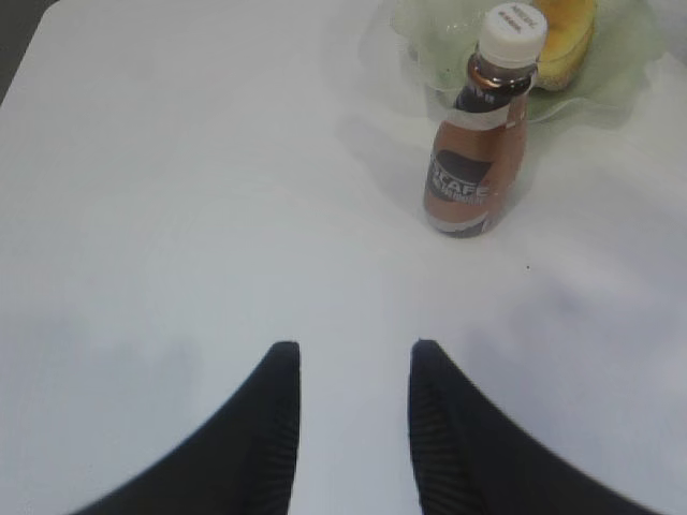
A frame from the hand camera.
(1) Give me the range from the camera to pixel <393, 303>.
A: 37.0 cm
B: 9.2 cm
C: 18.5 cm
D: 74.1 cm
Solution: A
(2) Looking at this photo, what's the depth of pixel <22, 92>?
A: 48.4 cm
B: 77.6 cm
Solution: A
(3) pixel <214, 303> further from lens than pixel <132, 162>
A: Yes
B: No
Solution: B
